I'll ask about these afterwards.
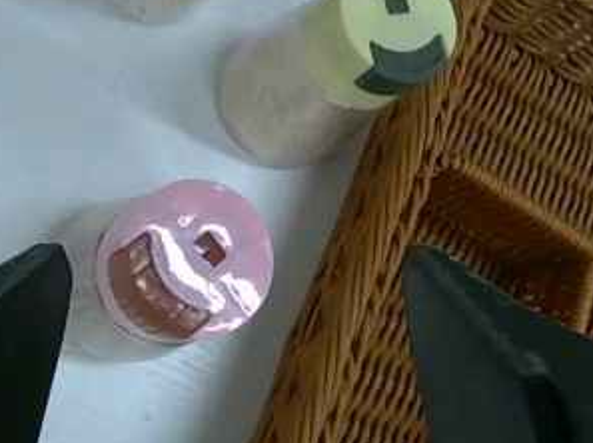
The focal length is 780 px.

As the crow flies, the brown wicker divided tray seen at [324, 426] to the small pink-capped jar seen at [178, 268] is 9.8cm.
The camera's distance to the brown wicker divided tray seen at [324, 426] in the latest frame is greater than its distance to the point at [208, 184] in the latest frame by 5.5cm.
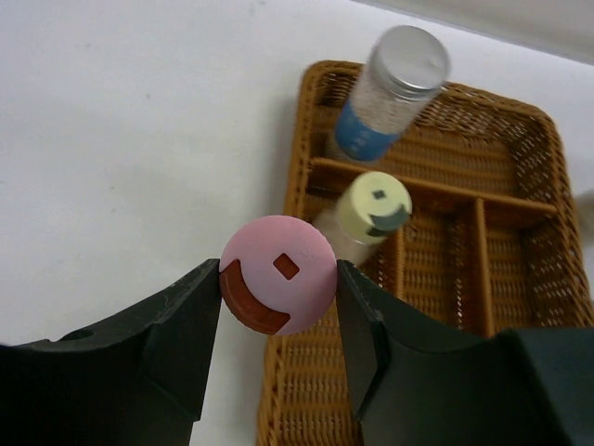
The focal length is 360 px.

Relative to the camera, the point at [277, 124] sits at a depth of 40.9cm.
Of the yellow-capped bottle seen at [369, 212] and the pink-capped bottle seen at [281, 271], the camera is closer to the pink-capped bottle.
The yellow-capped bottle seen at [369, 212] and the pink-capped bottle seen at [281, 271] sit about 14.2cm from each other.
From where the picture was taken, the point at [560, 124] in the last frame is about 48.9cm away.
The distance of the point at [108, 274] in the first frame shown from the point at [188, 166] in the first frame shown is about 12.1cm.
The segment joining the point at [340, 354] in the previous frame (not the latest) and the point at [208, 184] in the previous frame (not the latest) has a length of 9.4cm.
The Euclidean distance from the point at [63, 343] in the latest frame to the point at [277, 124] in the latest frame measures 37.0cm.
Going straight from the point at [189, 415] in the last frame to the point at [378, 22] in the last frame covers 53.2cm.
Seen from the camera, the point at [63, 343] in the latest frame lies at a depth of 6.6cm.
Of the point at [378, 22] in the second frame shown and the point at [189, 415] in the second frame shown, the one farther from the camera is the point at [378, 22] in the second frame shown.
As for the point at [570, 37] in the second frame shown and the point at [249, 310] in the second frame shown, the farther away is the point at [570, 37] in the second frame shown.
